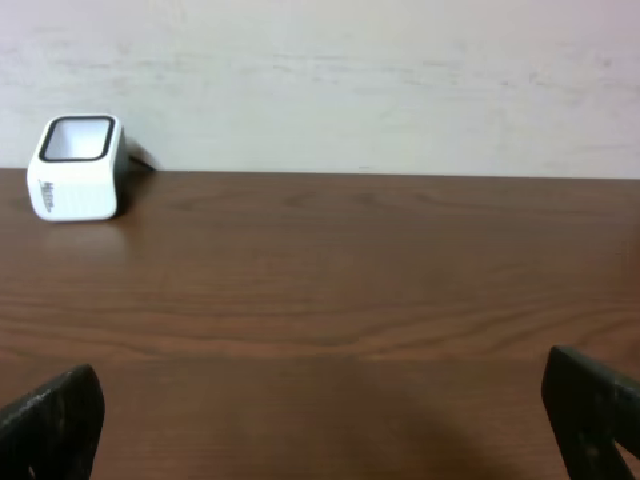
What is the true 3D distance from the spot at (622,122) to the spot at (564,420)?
Roughly 62 cm

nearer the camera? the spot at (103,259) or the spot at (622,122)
The spot at (103,259)

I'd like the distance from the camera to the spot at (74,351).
Roughly 31 cm

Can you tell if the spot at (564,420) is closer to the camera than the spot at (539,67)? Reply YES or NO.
YES

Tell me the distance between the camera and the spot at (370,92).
Roughly 54 cm

